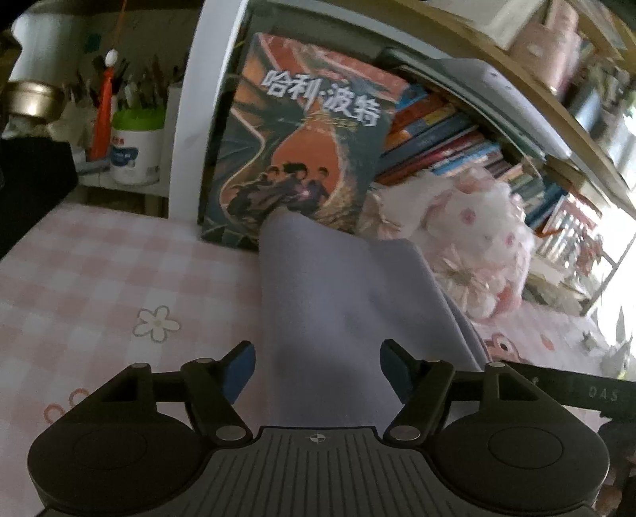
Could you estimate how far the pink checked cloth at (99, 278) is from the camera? 21.6 cm
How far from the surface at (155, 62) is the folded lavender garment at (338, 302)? 51.6 cm
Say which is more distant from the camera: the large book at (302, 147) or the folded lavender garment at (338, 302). the large book
